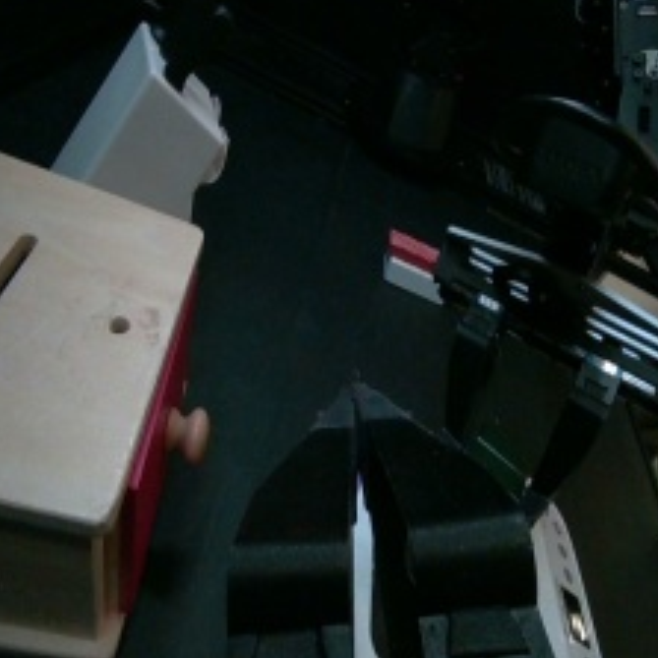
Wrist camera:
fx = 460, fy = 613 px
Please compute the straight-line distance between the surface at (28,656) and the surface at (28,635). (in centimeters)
Around 0.7 cm.
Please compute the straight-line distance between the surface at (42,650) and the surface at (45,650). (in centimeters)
Around 0.1 cm.
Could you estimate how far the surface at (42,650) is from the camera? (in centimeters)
Around 20.4 cm.
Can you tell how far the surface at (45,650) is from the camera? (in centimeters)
Around 20.4 cm.
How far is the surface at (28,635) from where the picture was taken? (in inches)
Around 8.0 in.
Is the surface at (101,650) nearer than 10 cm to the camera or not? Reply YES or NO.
NO.
